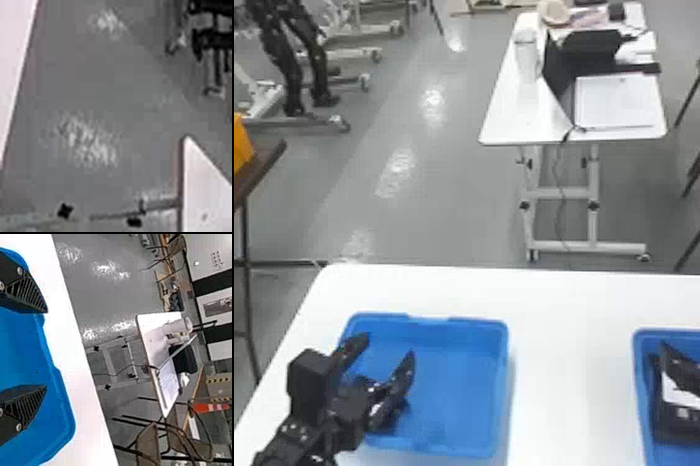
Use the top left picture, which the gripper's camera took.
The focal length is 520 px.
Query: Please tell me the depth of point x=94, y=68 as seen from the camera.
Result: about 7.6 feet
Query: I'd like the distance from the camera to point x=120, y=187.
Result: about 7.8 feet
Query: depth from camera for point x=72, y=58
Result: about 7.1 feet
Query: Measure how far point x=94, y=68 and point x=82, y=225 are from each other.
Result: about 3.7 feet
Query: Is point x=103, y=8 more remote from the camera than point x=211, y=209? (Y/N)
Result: Y
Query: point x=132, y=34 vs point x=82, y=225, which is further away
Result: point x=132, y=34
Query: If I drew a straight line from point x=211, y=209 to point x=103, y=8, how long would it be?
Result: about 4.8 feet
